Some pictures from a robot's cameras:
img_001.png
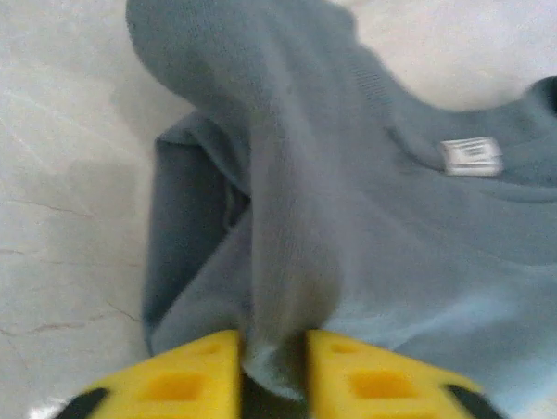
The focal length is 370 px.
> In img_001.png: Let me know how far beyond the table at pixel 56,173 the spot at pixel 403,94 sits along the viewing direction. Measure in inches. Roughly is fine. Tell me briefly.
Just about 2 in.
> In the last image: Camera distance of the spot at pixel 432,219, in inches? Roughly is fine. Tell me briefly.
That's 6 in.
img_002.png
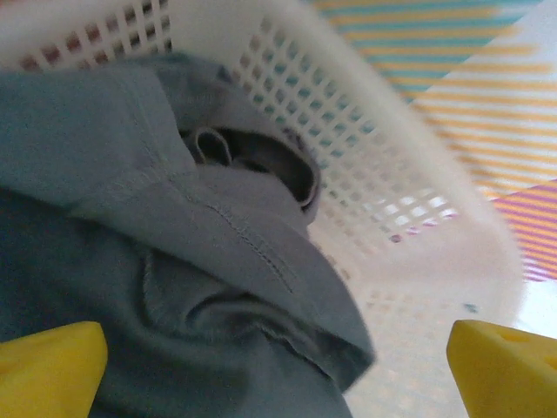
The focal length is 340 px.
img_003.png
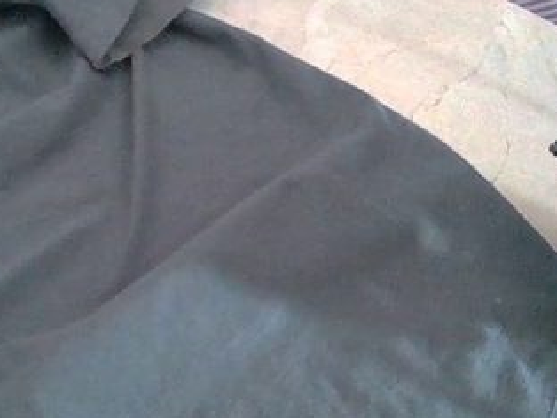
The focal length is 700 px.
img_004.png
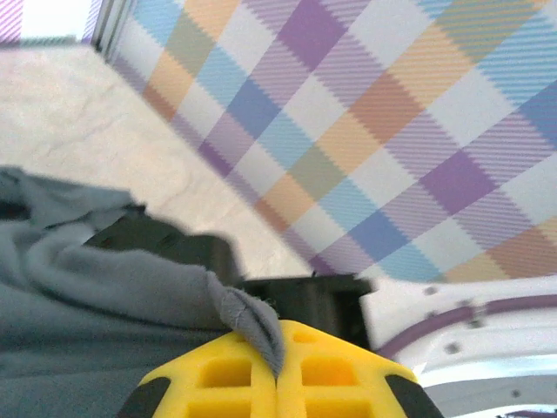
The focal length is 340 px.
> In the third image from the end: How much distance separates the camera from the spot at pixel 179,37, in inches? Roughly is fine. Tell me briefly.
The spot at pixel 179,37 sits about 8 in away.
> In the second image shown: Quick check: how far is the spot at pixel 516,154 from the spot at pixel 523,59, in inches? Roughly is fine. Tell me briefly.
About 2 in apart.
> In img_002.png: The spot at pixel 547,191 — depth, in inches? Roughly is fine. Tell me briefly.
It's about 8 in away.
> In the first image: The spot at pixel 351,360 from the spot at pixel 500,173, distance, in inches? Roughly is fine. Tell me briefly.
Straight line: 7 in.
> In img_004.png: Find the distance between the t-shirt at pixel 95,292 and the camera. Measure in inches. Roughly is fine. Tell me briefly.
About 5 in.
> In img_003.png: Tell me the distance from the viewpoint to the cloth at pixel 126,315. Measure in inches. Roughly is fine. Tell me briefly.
Somewhere near 13 in.
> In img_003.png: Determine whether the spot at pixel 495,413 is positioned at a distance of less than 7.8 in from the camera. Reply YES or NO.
NO
